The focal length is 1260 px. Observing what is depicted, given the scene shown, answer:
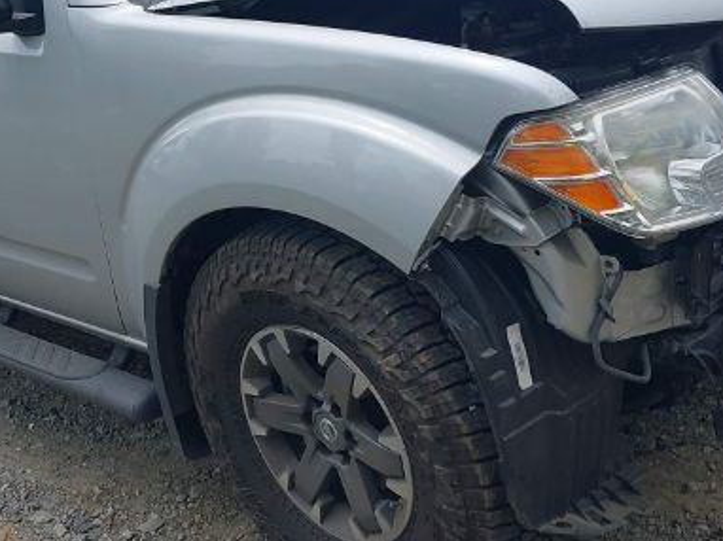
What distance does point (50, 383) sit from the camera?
3313 mm

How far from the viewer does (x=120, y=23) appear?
282 cm

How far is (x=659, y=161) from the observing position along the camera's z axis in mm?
2310

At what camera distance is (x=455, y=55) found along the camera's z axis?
2317mm

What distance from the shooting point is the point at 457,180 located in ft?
7.47

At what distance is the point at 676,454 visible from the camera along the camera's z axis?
339cm

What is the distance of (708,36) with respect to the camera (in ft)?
8.64

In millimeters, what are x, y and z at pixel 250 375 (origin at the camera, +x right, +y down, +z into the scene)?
(-250, 235, 2863)

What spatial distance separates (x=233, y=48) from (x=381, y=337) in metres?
0.68

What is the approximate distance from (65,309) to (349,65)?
132 cm

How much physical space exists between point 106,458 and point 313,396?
1.22 meters

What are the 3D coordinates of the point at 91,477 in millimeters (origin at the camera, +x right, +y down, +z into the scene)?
(-782, 600, 3667)

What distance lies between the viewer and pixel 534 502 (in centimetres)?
246

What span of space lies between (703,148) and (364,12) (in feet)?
2.73

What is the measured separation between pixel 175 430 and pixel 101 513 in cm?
56

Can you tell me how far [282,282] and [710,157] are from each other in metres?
0.86

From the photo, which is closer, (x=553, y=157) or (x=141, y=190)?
(x=553, y=157)

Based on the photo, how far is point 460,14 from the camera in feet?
8.94

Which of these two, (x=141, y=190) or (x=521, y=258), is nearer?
(x=521, y=258)

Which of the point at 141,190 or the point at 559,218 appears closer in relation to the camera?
the point at 559,218

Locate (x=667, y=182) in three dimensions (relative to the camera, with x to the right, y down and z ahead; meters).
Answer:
(0.53, -0.16, 2.29)
